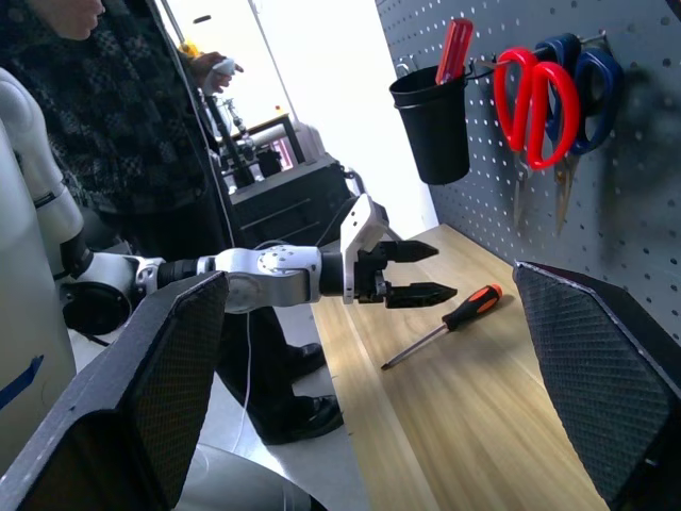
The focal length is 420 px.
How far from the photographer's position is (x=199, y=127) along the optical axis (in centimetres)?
93.8

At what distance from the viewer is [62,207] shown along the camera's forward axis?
37.9cm

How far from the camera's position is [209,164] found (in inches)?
37.74

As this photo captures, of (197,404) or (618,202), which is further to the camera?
(618,202)

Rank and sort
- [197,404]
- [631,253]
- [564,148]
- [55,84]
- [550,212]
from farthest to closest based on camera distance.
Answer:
[55,84] > [550,212] > [631,253] > [564,148] > [197,404]

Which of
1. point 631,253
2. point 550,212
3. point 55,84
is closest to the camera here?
point 631,253

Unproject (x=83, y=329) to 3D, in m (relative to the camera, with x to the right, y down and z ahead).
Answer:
(-0.249, 0.073, 0.408)

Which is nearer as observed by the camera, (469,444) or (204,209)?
(469,444)

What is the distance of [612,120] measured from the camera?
0.889 feet

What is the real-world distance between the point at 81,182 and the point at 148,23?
360mm

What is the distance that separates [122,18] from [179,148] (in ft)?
0.887

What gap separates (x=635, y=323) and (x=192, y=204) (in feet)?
3.138

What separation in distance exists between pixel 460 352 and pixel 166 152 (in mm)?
735

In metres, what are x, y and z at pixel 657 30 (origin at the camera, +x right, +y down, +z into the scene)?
(0.188, -0.132, 0.245)

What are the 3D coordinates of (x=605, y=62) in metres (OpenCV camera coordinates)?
(0.166, -0.119, 0.256)

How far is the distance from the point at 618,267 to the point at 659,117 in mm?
148

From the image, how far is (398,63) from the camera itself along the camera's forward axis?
0.645 metres

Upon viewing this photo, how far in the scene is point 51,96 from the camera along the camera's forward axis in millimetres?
805

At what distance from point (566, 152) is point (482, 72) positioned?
0.158 metres

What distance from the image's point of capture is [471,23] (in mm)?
382

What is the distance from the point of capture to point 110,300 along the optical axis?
16.08 inches

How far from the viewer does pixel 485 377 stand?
43.4 centimetres

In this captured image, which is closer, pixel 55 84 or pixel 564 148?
pixel 564 148
